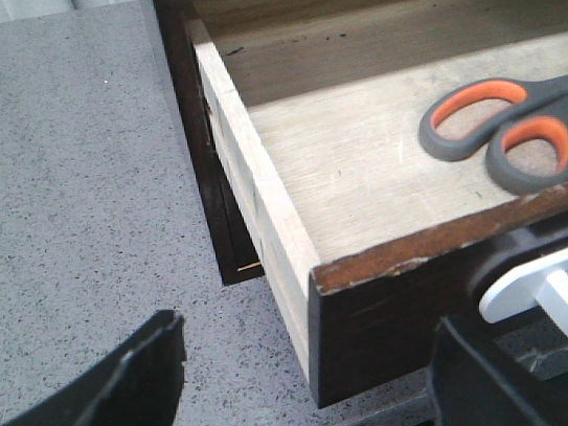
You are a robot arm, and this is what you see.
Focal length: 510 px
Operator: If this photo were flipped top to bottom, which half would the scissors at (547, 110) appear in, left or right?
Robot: right
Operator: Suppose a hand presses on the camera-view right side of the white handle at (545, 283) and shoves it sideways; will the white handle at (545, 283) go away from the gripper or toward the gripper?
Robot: toward the gripper
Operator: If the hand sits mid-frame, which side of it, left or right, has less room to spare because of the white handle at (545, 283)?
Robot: right
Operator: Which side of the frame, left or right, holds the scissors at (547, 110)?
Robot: right
